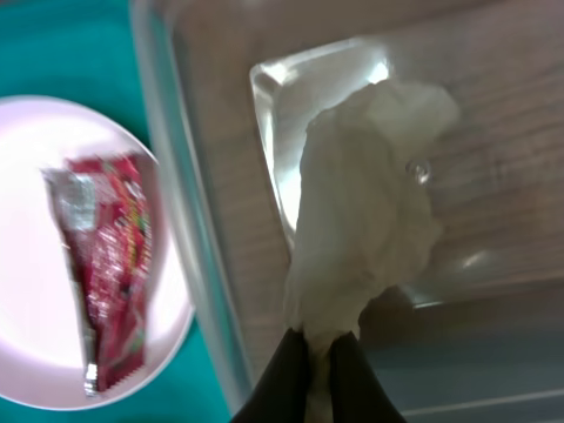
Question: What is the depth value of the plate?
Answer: 24.6 cm

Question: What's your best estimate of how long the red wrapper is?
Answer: 13.0 cm

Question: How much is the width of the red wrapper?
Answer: 4.2 cm

